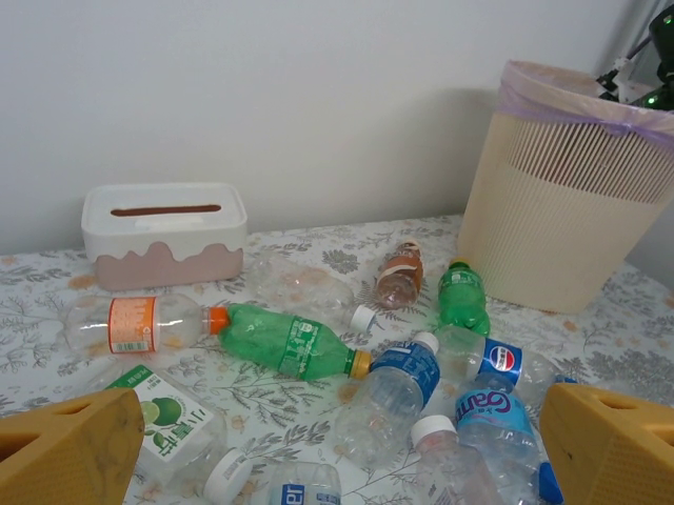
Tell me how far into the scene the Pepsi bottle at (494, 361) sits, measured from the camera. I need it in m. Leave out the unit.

0.444

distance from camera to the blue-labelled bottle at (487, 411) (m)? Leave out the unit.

0.392

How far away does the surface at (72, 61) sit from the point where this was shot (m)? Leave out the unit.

0.493

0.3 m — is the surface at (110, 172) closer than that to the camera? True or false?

false

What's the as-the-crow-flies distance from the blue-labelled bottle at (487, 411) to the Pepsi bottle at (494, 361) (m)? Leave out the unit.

0.068

